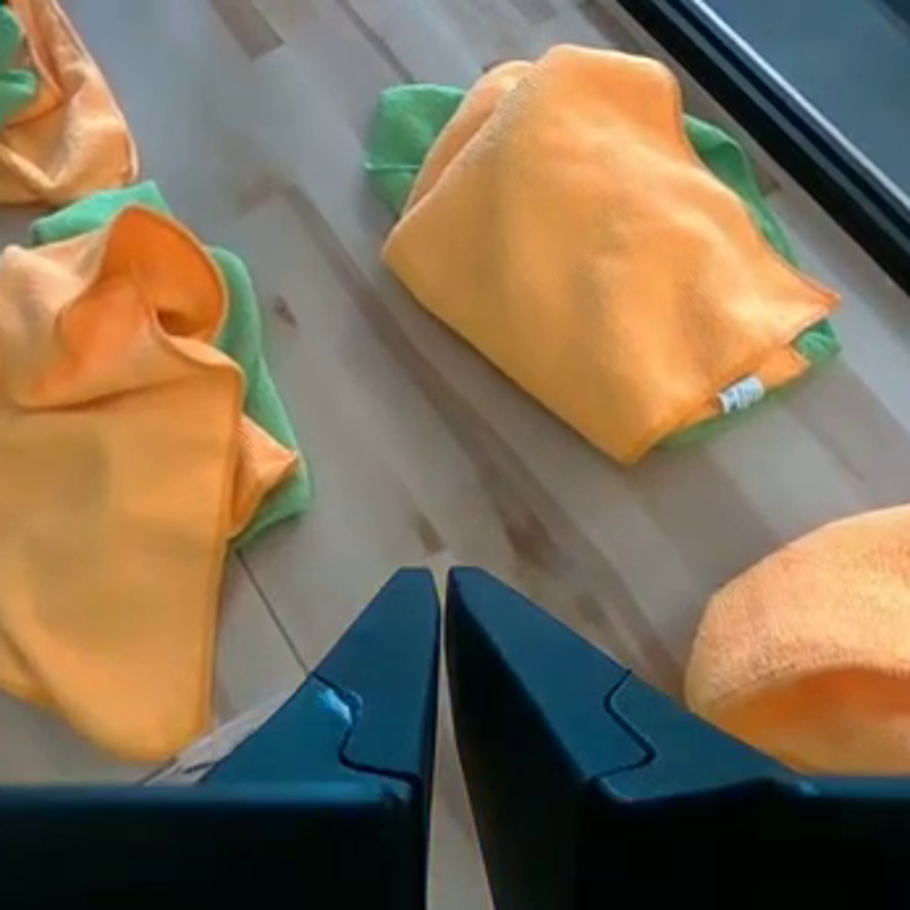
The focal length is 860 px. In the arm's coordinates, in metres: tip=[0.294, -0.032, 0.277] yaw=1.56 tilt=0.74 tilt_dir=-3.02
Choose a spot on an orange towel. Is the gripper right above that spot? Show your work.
Orange towel: at (108, 470)
Going straight down, the gripper lands at: (475, 748)
Error right in the picture ≈ -0.157 m
Error up in the picture ≈ 0.115 m
Picture right, in the arm's axes = (cos(yaw), sin(yaw)) = (cos(1.56), sin(1.56)) = (0.011, 1.000)
Picture up, in the arm's axes = (-sin(yaw), cos(yaw)) = (-1.000, 0.011)
Move = error right × picture right + error up × picture up = -0.157 × (0.011, 1.000) + 0.115 × (-1.000, 0.011) = (-0.117, -0.156) m
Goal = tip + move = (0.294, -0.032) + (-0.117, -0.156) = (0.177, -0.188) m
Distance to move = √((-0.117)² + (-0.156)²) = 0.195 m
Lined up (within 0.02 m)? 0.195 ≥ 0.02, so no
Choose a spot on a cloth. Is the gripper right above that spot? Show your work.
Cloth: at (575, 247)
Going straight down, the gripper lands at: (475, 748)
Error right in the picture ≈ 0.054 m
Error up in the picture ≈ 0.212 m
Picture right, in the arm's axes = (cos(yaw), sin(yaw)) = (cos(1.56), sin(1.56)) = (0.011, 1.000)
Picture up, in the arm's axes = (-sin(yaw), cos(yaw)) = (-1.000, 0.011)
Move = error right × picture right + error up × picture up = 0.054 × (0.011, 1.000) + 0.212 × (-1.000, 0.011) = (-0.211, 0.056) m
Goal = tip + move = (0.294, -0.032) + (-0.211, 0.056) = (0.083, 0.024) m
Distance to move = √((-0.211)² + 0.056²) = 0.218 m
Lined up (within 0.02 m)? 0.218 ≥ 0.02, so no
